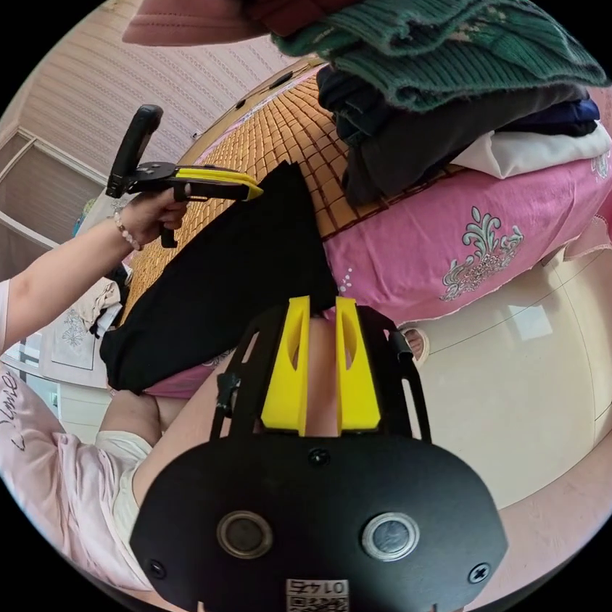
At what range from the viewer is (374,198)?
15.6 cm

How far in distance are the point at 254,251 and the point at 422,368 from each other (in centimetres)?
53.8

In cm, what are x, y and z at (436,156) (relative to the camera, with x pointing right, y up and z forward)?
(9.3, 10.7, 10.3)

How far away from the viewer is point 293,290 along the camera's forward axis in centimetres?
19.7

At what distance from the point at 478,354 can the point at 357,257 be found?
0.54 m

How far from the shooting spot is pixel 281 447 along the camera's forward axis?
48mm

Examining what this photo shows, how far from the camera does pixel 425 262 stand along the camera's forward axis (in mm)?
157

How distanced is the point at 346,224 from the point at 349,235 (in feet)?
0.04

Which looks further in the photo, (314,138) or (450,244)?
(314,138)

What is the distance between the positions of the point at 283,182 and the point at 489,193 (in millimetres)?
240

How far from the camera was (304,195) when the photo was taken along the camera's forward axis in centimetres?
21.4

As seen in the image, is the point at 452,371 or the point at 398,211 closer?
the point at 398,211

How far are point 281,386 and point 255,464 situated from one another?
30 mm

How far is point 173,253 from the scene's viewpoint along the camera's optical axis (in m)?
0.45

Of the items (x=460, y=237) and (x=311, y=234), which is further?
(x=311, y=234)

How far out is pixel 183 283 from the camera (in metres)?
0.33

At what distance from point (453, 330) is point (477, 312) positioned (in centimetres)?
9.3

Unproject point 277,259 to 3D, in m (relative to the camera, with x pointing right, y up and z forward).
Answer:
(-0.031, 0.050, 0.215)

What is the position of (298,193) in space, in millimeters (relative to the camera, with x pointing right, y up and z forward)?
(-11, 134, 220)

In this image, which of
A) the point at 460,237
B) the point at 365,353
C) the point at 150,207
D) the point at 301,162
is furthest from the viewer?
the point at 301,162

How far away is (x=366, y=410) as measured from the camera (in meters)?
0.06

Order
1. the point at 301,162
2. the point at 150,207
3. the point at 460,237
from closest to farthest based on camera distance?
1. the point at 460,237
2. the point at 150,207
3. the point at 301,162

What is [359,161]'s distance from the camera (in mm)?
149
